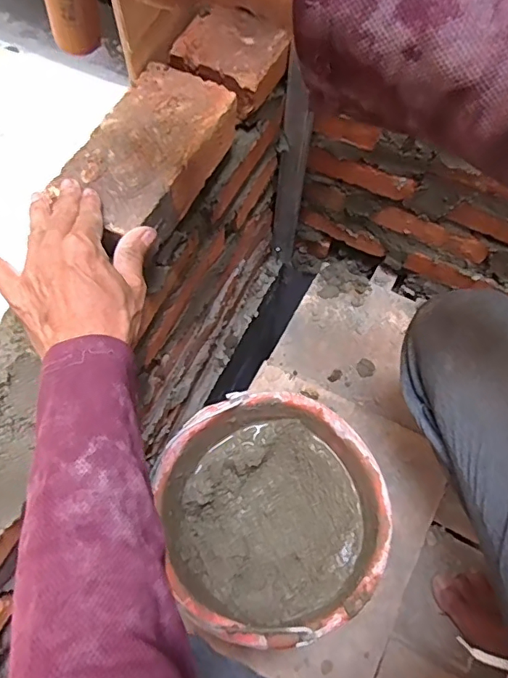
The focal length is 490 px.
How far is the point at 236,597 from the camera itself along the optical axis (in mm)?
507

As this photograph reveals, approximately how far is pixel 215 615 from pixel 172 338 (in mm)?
291

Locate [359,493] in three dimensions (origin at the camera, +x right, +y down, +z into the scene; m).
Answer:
(0.118, 0.172, 0.551)

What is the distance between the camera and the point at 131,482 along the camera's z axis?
283 mm

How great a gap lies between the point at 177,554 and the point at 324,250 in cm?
54.7

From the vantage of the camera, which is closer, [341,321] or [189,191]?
[189,191]

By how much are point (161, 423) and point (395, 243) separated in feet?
1.430

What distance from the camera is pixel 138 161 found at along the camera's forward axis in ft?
1.387

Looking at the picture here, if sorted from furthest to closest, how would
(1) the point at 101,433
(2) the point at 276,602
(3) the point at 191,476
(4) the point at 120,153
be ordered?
1. (3) the point at 191,476
2. (2) the point at 276,602
3. (4) the point at 120,153
4. (1) the point at 101,433

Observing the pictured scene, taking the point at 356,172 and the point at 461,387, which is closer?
the point at 461,387

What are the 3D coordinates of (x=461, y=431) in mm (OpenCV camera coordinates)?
(187, 83, 445)

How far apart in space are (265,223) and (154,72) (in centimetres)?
32.4

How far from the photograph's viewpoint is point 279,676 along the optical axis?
1.863 ft

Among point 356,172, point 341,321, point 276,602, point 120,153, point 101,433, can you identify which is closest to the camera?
point 101,433

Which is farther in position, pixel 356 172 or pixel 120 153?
pixel 356 172

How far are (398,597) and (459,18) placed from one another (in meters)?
0.621

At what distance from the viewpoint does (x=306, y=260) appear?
867mm

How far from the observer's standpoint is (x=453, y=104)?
24.6cm

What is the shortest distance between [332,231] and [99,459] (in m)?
0.601

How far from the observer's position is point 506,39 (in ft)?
0.725

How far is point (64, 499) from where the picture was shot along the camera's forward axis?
26.3cm

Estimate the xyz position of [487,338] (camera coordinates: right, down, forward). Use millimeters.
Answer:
(210, 0, 444)

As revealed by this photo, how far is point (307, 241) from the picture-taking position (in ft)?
2.737
